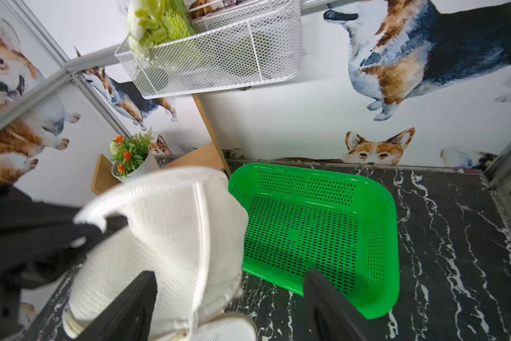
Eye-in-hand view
Q: To center the basket at (245, 49) on the gripper's axis, what sideways and vertical motion is required?
A: 2.4 cm to the right; 10.9 cm up
Q: Would the basket at (245, 49) remain out ahead of the end effector after it moves 90 cm forward?
A: no
